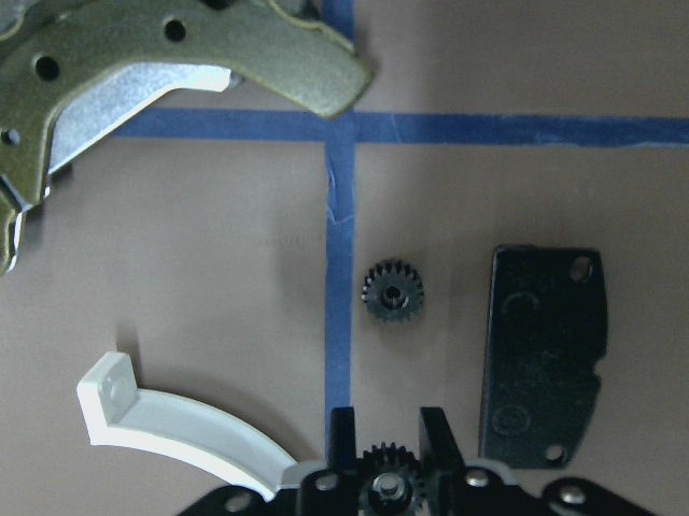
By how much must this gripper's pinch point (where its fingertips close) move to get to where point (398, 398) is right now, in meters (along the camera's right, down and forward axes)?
(0.008, -0.002, 0.038)

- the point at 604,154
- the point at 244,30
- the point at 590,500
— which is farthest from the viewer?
the point at 604,154

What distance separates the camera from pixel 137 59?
14.8 centimetres

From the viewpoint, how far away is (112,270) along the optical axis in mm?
187

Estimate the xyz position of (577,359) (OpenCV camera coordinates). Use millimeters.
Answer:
(82, 36, 178)

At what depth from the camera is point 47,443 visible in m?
0.214

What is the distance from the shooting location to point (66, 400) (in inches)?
8.15

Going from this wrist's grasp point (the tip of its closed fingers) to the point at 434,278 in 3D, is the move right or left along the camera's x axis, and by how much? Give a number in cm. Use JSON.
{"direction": "right", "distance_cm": 1.9}

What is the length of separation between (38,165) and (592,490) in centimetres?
17.9

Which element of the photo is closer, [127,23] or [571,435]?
[127,23]

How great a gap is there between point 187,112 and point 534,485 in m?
0.199

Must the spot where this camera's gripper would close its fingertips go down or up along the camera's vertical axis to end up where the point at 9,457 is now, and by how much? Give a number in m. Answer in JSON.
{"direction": "down", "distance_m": 0.030}

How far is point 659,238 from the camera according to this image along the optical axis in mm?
173

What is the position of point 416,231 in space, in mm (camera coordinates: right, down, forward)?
(24, -10, 177)

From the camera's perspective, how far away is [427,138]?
166 mm

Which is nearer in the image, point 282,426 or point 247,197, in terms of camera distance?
point 247,197

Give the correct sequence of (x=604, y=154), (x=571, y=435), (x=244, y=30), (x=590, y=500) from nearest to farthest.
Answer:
(x=590, y=500)
(x=244, y=30)
(x=604, y=154)
(x=571, y=435)

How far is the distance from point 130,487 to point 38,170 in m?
0.142

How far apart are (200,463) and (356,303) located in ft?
0.266

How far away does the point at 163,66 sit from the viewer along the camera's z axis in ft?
0.490

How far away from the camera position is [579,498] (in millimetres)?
103

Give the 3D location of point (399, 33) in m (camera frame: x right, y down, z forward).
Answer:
(0.017, -0.071, 0.157)

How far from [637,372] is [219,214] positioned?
0.167 metres

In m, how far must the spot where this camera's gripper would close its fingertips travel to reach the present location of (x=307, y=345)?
0.049

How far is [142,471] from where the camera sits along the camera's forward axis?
0.709 ft

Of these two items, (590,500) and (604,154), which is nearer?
(590,500)

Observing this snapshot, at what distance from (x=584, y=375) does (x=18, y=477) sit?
242 millimetres
